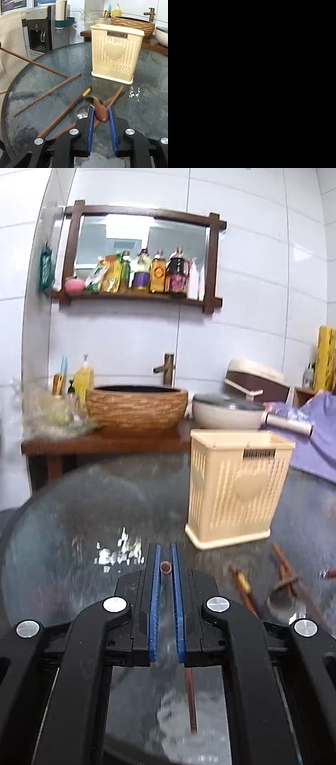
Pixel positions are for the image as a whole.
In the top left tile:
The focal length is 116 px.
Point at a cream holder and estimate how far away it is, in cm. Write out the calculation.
Location: (116, 56)
Opposite edges: (92, 47), (138, 58)
Span in pixels = √((138 − 92)² + (58 − 47)²) = 47 px
Physical span ≈ 13.2 cm
Depth = focal length × physical span / span in pixels = 116 × 13.2 / 47 = 32.6 cm
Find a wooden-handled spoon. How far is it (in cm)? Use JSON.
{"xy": [101, 115], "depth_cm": 11.4}
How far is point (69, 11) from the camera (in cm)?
91.9
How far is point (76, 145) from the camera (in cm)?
6.5
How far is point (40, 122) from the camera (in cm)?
21.6
